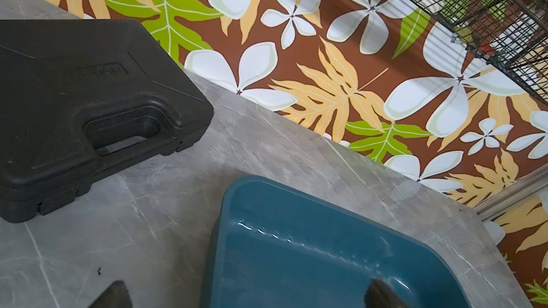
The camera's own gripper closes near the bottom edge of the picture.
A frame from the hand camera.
Input: How far ahead, along the approach direction, is the large black moulded case seen at column 47, row 93 from the gripper fingers? Roughly is fine.
Output: The axial distance from the jaws to the large black moulded case seen at column 47, row 93 is 19 cm.
Input: With respect to the gripper, is the large black moulded case seen at column 47, row 93 located on the left or on the right?
Output: Measured against the claw, the large black moulded case seen at column 47, row 93 lies left.
